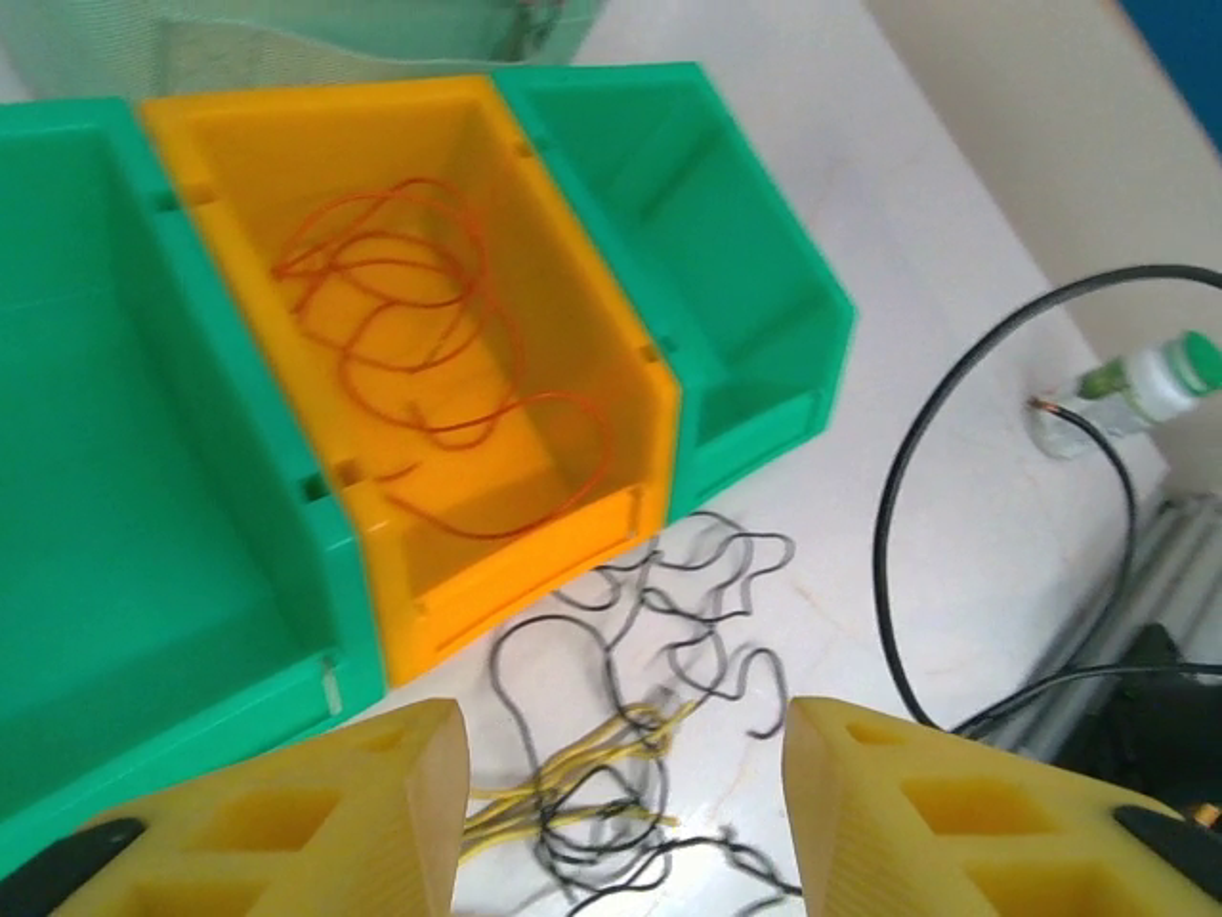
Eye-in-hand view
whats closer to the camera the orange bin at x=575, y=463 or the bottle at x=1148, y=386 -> The orange bin
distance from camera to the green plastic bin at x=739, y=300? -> ~37.0 cm
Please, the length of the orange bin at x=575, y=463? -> ~18.1 cm
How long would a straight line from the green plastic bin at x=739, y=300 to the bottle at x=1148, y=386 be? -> ~28.6 cm
